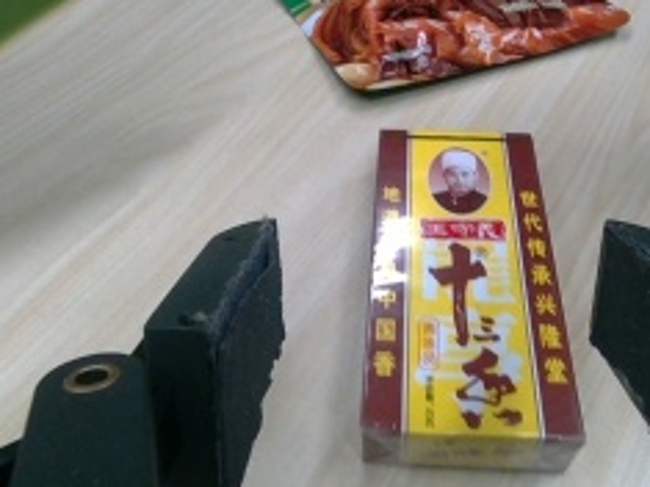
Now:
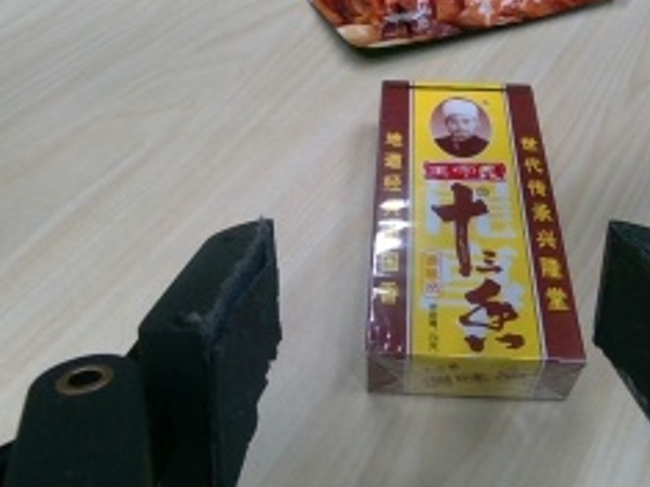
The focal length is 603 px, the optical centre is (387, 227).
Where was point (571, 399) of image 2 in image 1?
[569, 471]
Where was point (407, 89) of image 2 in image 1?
[405, 139]
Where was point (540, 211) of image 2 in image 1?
[540, 274]
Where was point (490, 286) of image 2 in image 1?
[488, 356]
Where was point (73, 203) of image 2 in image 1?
[67, 256]
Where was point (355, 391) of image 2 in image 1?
[351, 461]
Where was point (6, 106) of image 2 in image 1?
[2, 151]
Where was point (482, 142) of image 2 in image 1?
[481, 197]
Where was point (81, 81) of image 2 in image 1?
[77, 124]
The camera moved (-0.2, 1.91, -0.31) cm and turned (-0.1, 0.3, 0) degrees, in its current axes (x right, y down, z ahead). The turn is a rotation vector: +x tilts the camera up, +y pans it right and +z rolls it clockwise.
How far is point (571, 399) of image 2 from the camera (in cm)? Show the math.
Match in image 1: (569, 471)
Lens distortion: small
Corrected for the turn = (569, 471) rotated by (0.1, -0.3, 0) degrees = (565, 469)
Shift in y = 469 − 399 = 70 px
Pixels from centre = 469 − 227 = 242 px
Depth = (focal length × move down − pixels from centre × move ahead) ÷ shift = (603 × 1.91 − 242 × (-0.31)) ÷ 70 = (1151.73 − (-75.02)) ÷ 70 = 1226.75 ÷ 70 = 17.5 cm
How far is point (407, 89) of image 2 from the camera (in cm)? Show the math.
Match in image 1: (405, 139)
Lens distortion: small
Corrected for the turn = (405, 139) rotated by (0.1, -0.3, 0) degrees = (402, 138)
Shift in y = 138 − 89 = 49 px
Pixels from centre = 138 − 227 = -89 px
Depth = (focal length × move down − pixels from centre × move ahead) ÷ shift = (603 × 1.91 − (-89) × (-0.31)) ÷ 49 = (1151.73 − 27.59) ÷ 49 = 1124.14 ÷ 49 = 22.9 cm
